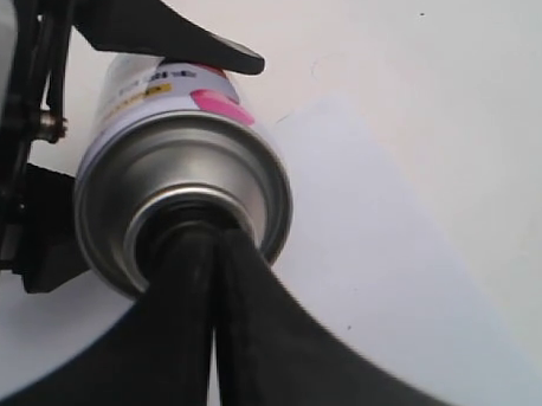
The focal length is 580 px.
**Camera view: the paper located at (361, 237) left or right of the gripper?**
right

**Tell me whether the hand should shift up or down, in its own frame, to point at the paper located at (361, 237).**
down

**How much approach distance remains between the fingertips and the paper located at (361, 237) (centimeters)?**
12.6 centimeters

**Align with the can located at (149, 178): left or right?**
left

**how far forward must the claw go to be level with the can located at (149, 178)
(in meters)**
0.031 meters

